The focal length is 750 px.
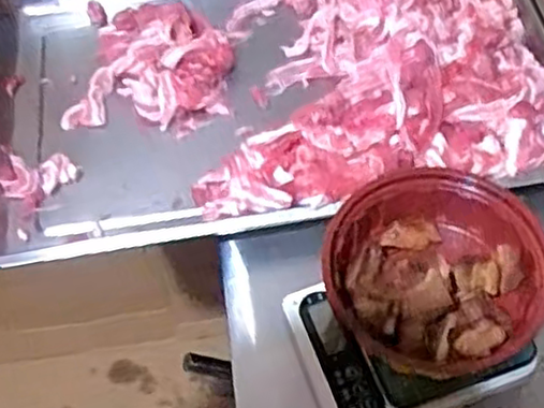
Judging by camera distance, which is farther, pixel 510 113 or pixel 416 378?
pixel 510 113

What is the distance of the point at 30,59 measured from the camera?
0.86 metres

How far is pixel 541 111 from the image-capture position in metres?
0.69

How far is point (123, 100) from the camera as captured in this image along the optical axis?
0.79 meters

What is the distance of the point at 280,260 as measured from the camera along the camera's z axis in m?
0.67

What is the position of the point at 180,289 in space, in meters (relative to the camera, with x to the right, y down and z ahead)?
(-0.178, 0.167, 1.470)

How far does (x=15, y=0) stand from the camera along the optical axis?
0.89 meters

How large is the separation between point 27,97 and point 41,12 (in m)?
0.13

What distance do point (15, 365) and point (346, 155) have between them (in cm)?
107.3

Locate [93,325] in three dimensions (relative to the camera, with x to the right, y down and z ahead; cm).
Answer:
(-34.9, 23.9, 148.6)

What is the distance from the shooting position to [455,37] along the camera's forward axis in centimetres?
70.2

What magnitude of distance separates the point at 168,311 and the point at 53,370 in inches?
10.09

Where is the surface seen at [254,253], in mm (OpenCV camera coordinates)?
(-15, 45, 672)

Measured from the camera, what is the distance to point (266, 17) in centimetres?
88.0

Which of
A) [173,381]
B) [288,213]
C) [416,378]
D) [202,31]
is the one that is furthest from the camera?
[173,381]

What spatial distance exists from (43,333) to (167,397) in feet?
0.91

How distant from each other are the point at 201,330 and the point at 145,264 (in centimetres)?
17.1

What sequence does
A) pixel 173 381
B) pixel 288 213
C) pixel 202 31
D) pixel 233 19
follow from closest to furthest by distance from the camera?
1. pixel 288 213
2. pixel 202 31
3. pixel 233 19
4. pixel 173 381

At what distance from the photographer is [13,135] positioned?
0.81m

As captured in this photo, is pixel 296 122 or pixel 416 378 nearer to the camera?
pixel 416 378

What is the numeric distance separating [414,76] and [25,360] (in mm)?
1117

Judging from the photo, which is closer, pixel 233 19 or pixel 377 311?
pixel 377 311

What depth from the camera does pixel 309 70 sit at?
811mm
